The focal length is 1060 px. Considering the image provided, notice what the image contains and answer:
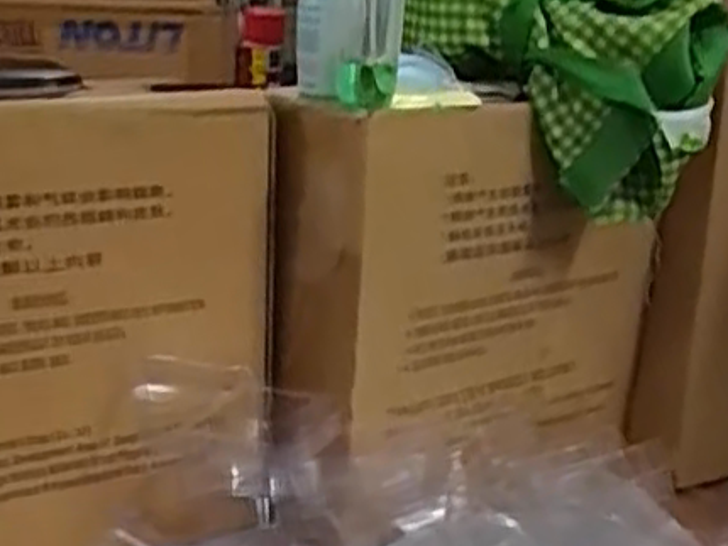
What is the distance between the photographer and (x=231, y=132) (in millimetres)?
607

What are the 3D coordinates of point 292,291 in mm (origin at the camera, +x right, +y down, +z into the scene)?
(-42, 11, 620)

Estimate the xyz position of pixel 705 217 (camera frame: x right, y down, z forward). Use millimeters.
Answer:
(229, -37, 733)

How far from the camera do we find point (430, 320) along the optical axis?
0.653 meters

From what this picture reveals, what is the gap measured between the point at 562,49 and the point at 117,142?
27.4cm

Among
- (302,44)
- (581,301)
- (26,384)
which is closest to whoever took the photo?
(26,384)

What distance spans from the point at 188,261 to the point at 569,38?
26.4 cm

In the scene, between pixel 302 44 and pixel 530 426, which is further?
pixel 530 426

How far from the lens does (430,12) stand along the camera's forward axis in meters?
0.702

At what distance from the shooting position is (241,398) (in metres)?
0.626

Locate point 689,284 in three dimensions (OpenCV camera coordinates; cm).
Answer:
(22.3, 0.9, 74.2)

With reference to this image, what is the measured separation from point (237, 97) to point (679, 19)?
0.839 feet

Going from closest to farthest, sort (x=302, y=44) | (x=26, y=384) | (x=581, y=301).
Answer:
(x=26, y=384), (x=302, y=44), (x=581, y=301)

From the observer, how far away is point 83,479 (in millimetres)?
609

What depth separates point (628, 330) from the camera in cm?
77.7

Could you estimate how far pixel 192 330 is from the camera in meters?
0.613

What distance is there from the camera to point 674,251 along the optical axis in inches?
29.59

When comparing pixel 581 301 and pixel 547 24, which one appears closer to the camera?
pixel 547 24

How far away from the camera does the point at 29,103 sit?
0.542 metres

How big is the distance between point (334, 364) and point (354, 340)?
0.061ft

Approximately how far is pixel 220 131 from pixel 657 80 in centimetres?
25.5

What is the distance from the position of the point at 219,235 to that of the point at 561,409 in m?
0.292
